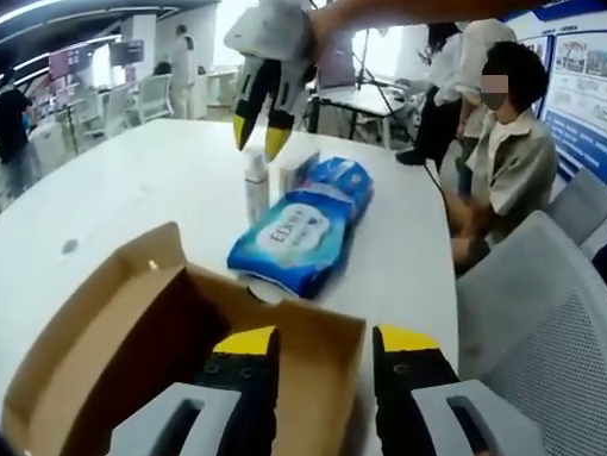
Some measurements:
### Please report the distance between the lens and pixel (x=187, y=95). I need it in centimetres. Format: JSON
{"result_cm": 282.4}

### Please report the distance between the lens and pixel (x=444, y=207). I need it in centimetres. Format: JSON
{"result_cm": 46.0}

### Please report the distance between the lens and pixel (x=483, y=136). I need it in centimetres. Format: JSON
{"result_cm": 73.4}

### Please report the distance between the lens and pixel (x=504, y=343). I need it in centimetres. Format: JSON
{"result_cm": 18.8}

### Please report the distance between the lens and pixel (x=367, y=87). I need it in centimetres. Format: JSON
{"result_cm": 165.5}

